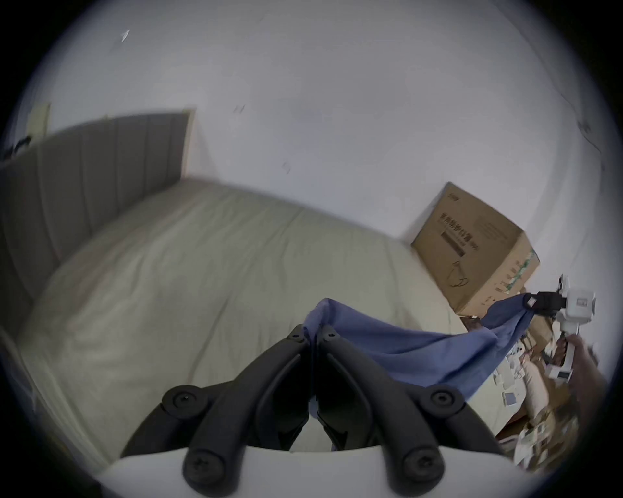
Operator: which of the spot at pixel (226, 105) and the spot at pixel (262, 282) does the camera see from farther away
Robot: The spot at pixel (226, 105).
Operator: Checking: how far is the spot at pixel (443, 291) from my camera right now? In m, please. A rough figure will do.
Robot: 0.77 m.
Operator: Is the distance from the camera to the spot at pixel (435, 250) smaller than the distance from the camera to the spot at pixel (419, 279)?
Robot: No.
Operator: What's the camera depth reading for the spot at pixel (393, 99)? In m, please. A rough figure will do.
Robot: 0.65 m.
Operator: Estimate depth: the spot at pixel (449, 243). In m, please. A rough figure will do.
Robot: 0.82 m.
